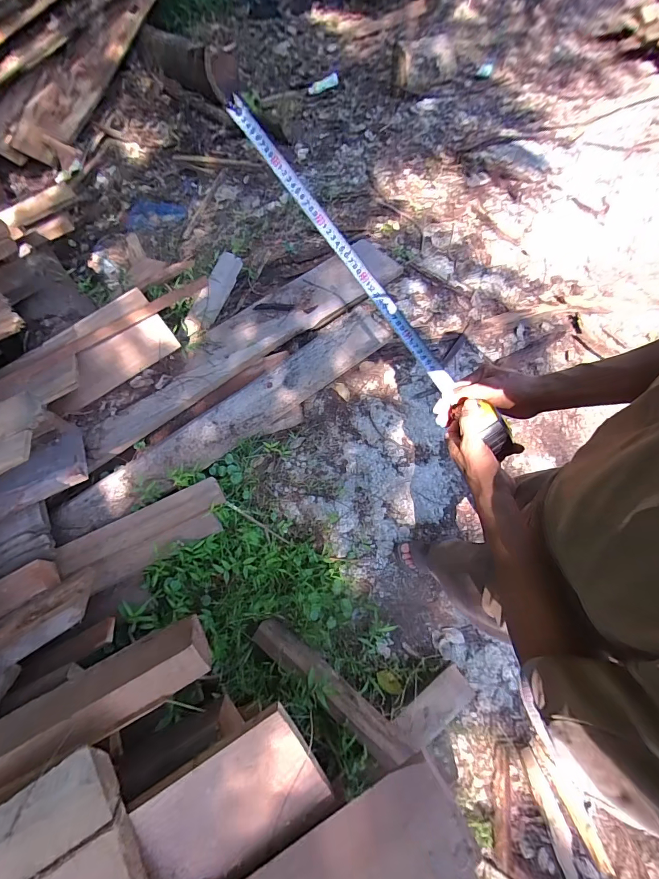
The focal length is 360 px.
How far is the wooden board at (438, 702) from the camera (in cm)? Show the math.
Edges: (404, 738), (467, 680)
True size ≈ 24.7 cm
Apparent size = √((467 − 404)² + (738 − 680)²) = 86 px
Distance from the camera = focal length × true size / apparent size = 360 × 24.7 / 86 = 103.4 cm
